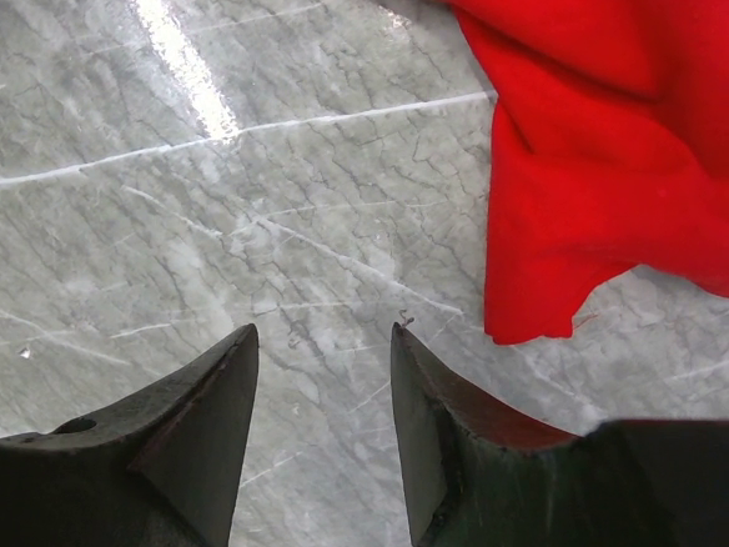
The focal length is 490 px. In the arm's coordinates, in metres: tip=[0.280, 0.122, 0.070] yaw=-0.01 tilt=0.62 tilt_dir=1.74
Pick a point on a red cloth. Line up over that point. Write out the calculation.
Red cloth: at (608, 70)
Spot straight below the gripper: (345, 283)
Gap right in the image ≈ 0.087 m
Gap up in the image ≈ 0.080 m
Image right, in the arm's axes = (cos(yaw), sin(yaw)) = (cos(-0.01), sin(-0.01)) = (1.000, -0.010)
Image up, in the arm's axes = (-sin(yaw), cos(yaw)) = (0.010, 1.000)
Move = gap right · image right + gap up · image up = 0.087 · (1.000, -0.010) + 0.080 · (0.010, 1.000) = (0.088, 0.079) m
Target = tip + move = (0.280, 0.122) + (0.088, 0.079) = (0.368, 0.201) m
Length of the move = √(0.088² + 0.079²) = 0.118 m
Lined up before moving (within 0.02 m)? 0.118 ≥ 0.02, so no
